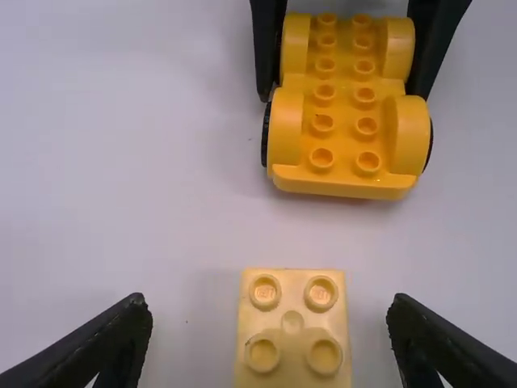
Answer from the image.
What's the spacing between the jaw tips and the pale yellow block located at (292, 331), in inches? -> Measured at the fingertips, my distance to the pale yellow block located at (292, 331) is 0.4 in.
